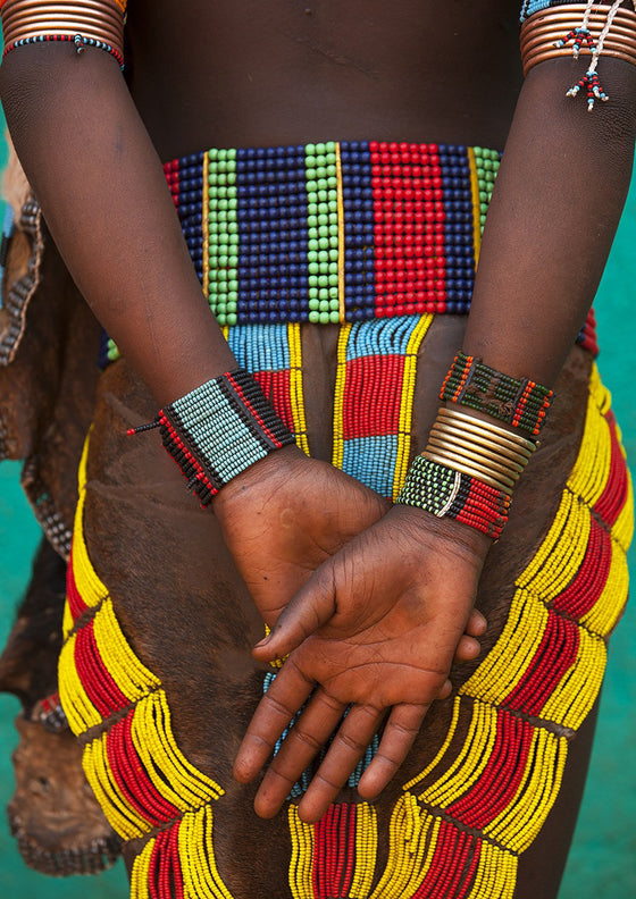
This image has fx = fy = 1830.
Operator: What is the distance between the camera and the beaded bracelet at pixel (219,431)? (in cm) Tell me briefly.
Robot: Close to 95.6 centimetres.
Operator: Distance of the striped beaded belt at pixel (335,229) from the lens? (in cm) Tell me briefly.
Robot: Approximately 102.4 centimetres.
Operator: How far is the metal bangle at pixel (479,440) located from the striped beaded belt at pixel (335,229)? (in cm) Answer in a sentence.
Robot: The distance is about 15.7 centimetres.
Operator: Give me the range from the camera to the black beaded bracelet at pixel (496,394). (in cm) Tell me briefly.
Robot: Roughly 95.3 centimetres from the viewpoint.
Operator: What is the depth value of the point at (195,128)? (in cm) Tell me briefly.
Robot: 105.4 centimetres or so.
Operator: What distance separates the metal bangle at pixel (479,440) from the camera? (in cm) Tell me briefly.
Robot: Somewhere near 95.2 centimetres.
Operator: does the point at (593,490) sit further than 180 centimetres away from the lens
Robot: no
